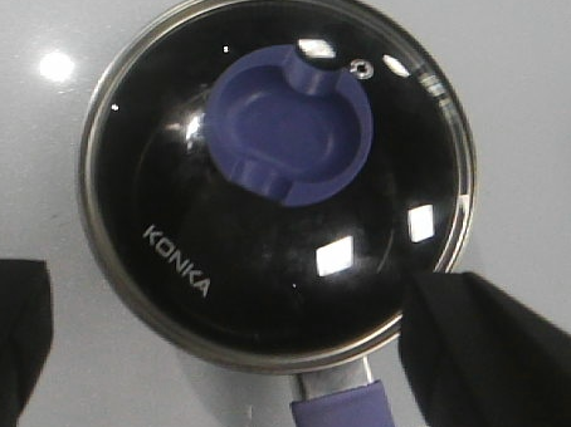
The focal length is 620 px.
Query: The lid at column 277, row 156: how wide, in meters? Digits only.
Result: 0.154
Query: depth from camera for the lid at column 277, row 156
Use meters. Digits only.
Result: 0.224
